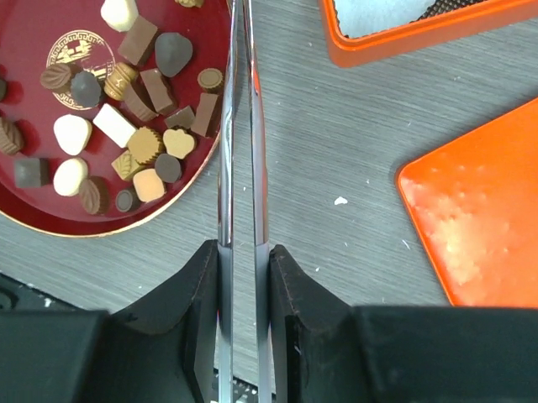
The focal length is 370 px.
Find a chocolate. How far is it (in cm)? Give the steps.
Pixel: (137, 45)
Opposite edges: (128, 60), (151, 23)
Size in pixels = √((151 − 128)² + (60 − 23)²) = 44 px
Actual size ≈ 3.6 cm
Depth = focal length × actual size / size in pixels = 370 × 3.6 / 44 = 30.3 cm
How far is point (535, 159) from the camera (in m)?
0.276
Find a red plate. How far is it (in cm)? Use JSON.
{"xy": [50, 29], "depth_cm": 33.0}
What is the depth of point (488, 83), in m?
0.278
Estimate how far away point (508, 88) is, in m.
0.276
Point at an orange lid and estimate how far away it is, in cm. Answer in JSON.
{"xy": [505, 193], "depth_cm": 28.3}
